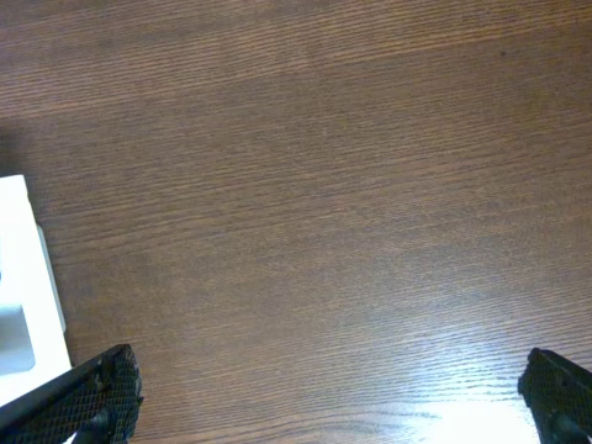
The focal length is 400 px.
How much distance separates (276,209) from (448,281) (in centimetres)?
13.8

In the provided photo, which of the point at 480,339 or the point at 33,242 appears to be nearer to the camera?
the point at 33,242

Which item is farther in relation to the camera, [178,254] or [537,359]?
[178,254]

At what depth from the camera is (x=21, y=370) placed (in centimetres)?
26.4

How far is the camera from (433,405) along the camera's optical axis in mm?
294

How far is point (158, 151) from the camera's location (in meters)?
0.295

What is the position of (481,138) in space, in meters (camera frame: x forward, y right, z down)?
(0.284, 0.137, -0.062)

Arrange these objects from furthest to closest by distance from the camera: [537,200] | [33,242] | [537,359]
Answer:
1. [537,200]
2. [33,242]
3. [537,359]

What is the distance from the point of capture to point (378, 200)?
29.0 cm

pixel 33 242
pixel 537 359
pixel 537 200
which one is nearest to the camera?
pixel 537 359

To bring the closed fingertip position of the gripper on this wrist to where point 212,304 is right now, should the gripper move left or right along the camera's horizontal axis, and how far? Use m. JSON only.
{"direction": "left", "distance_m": 0.068}

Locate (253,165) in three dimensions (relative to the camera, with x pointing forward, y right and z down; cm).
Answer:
(29.2, -3.0, -4.0)

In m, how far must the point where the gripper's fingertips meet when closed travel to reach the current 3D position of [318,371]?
0.217

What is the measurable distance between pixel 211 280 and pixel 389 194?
0.472ft

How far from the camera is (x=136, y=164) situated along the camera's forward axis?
11.65 inches

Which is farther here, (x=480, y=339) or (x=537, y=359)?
(x=480, y=339)

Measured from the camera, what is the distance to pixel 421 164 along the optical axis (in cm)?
28.7

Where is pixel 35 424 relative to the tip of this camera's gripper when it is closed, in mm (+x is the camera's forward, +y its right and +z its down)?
(-28, -49, -2)

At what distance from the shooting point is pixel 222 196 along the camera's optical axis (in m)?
0.294

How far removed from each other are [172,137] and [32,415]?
0.250 meters

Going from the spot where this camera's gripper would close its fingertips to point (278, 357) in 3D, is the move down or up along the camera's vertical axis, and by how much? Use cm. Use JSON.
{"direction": "down", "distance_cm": 6.5}

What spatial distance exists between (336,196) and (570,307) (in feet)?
0.650

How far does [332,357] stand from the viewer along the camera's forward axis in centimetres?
29.6

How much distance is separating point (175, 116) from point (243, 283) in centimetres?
12.9

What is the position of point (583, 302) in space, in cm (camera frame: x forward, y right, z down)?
(28.6, 22.0, 6.2)

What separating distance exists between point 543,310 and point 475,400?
0.086 metres

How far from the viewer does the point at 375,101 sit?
28.7cm
